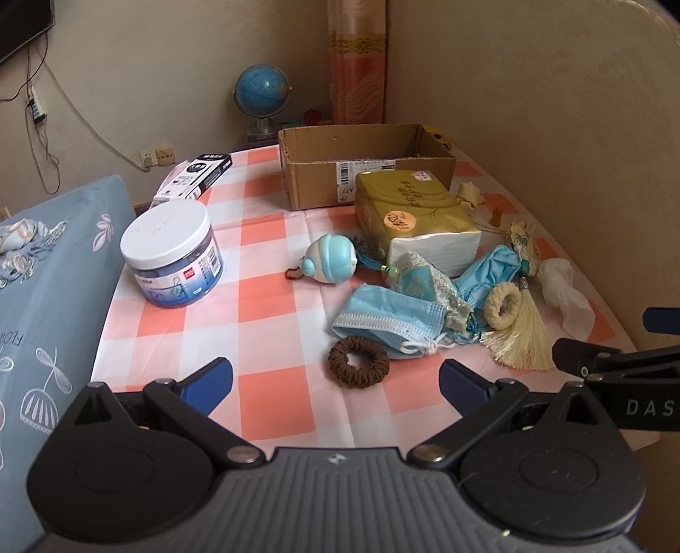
(1) For this image, is the checked desk at pixel 263,306 less than 60 cm away from the camera? True or false?
Solution: True
(2) Let me know the depth of the blue pleated face mask at pixel 382,317.
Solution: 24.9 cm
(3) Looking at this photo, would you say the point at 263,83 is nearer to the camera than the point at 307,147? True or false?
Solution: False
